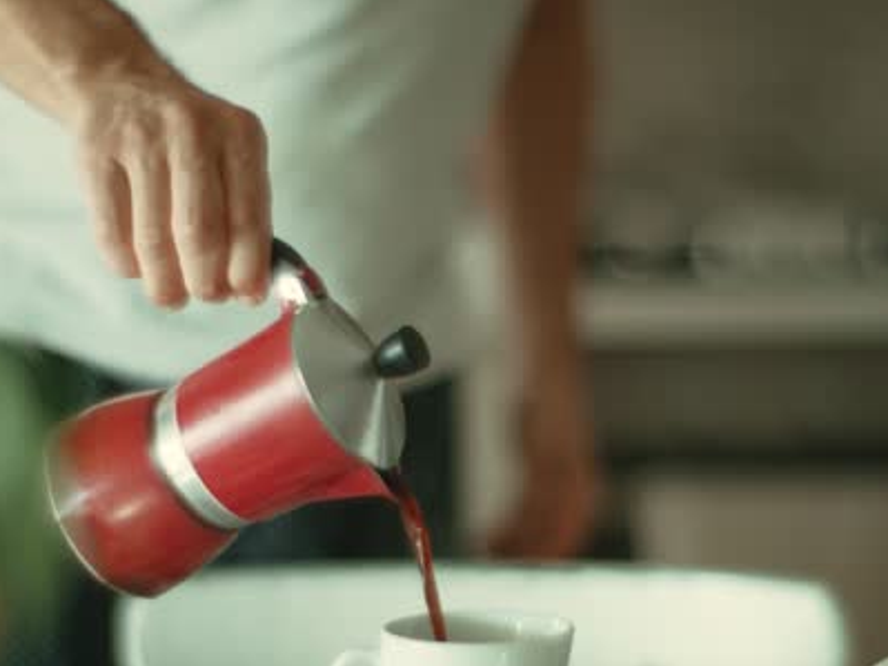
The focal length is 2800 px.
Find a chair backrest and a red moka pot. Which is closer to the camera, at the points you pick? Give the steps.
Chair backrest: at (588, 595), depth ≈ 149.8 cm
Red moka pot: at (232, 442), depth ≈ 109.7 cm
Comparison: 109.7 < 149.8
Answer: red moka pot
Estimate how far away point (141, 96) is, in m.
1.108
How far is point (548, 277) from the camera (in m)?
1.866
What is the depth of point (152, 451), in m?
1.125
